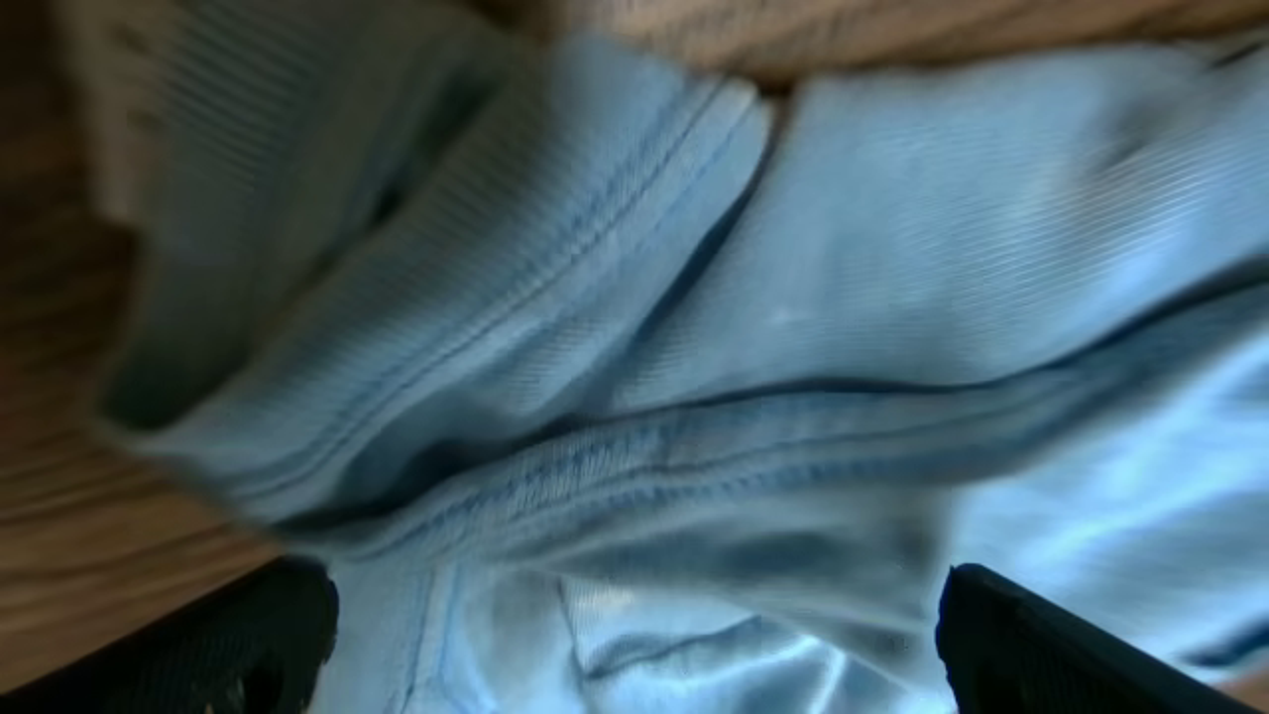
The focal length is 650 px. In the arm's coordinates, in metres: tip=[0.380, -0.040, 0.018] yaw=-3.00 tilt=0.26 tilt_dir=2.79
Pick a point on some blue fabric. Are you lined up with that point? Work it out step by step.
Blue fabric: at (649, 367)
Going straight down, the gripper lands at: (603, 486)
Offset right in the picture ~ 0.009 m
Offset up in the picture ~ 0.021 m
Picture right, in the arm's axes = (cos(yaw), sin(yaw)) = (cos(-3.00), sin(-3.00)) = (-0.990, -0.141)
Picture up, in the arm's axes = (-sin(yaw), cos(yaw)) = (0.141, -0.990)
Move = offset right * picture right + offset up * picture up = 0.009 * (-0.990, -0.141) + 0.021 * (0.141, -0.990) = (-0.006, -0.022) m
Target = tip + move = (0.380, -0.040) + (-0.006, -0.022) = (0.374, -0.062) m
Length of the move = sqrt((-0.006)**2 + (-0.022)**2) = 0.023 m
Lined up (within 0.02 m)? 0.023 >= 0.02, so no
